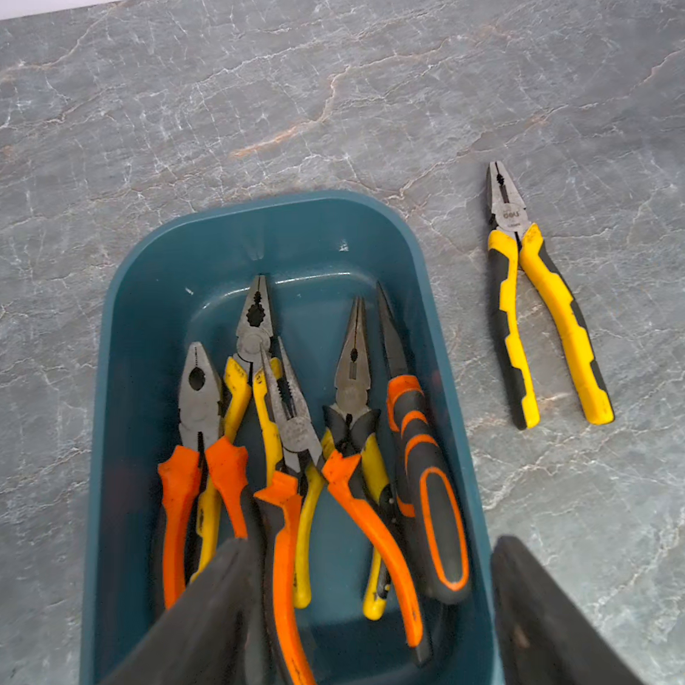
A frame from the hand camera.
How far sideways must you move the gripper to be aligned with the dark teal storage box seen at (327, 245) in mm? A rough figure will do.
left by 22 mm
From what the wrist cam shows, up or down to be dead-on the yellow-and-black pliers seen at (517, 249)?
up
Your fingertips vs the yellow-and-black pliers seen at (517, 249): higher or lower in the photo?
lower
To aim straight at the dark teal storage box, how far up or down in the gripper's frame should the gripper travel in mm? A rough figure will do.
up by 17 mm
